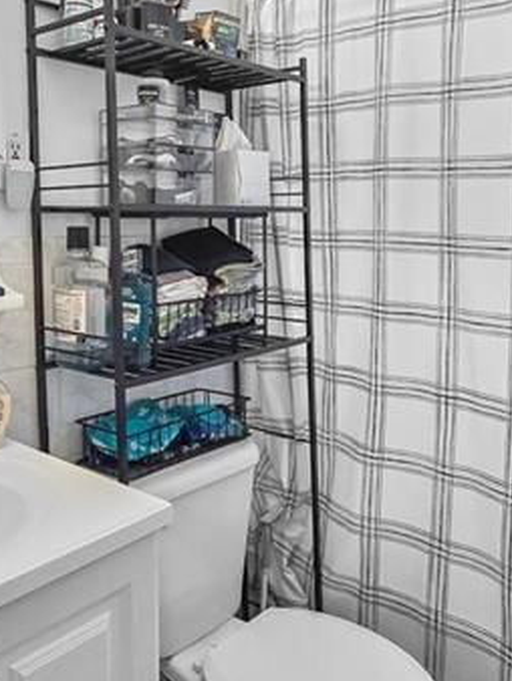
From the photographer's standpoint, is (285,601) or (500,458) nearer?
(500,458)

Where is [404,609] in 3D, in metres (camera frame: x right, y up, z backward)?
(0.32, -0.60, -1.71)

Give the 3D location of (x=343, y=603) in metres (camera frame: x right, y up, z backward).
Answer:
(0.20, -0.62, -1.81)

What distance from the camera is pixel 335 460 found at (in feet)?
5.90

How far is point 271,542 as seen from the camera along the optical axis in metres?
1.88

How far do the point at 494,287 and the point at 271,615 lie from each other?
2.60 feet

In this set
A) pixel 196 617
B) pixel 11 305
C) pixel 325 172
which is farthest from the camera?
pixel 325 172

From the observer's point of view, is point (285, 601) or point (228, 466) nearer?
point (228, 466)

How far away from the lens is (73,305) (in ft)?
4.54

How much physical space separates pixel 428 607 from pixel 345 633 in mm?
297

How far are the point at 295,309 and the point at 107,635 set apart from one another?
1.04 metres

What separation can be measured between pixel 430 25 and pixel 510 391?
0.76 m

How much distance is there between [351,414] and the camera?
1.76 metres

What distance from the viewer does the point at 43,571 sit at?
0.83m

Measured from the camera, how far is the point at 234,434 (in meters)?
1.66

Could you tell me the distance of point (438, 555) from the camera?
65.3 inches

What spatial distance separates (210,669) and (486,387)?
2.53ft

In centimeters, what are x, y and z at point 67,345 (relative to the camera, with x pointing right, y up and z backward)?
(-36, -1, -142)

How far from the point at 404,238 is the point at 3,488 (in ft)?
3.27

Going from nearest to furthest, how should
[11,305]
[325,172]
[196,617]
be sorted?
[11,305] → [196,617] → [325,172]

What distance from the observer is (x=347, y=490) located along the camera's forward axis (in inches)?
70.2

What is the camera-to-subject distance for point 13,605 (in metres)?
0.82

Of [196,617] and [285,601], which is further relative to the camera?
[285,601]
